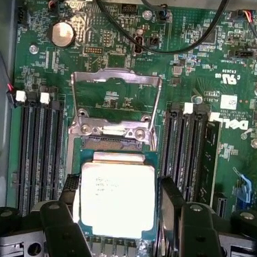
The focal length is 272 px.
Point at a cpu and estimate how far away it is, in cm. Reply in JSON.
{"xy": [117, 200], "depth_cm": 14.0}
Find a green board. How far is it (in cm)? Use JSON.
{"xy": [186, 76], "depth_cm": 22.6}
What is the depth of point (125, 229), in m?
0.139
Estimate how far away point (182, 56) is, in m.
0.225
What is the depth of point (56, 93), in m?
0.236
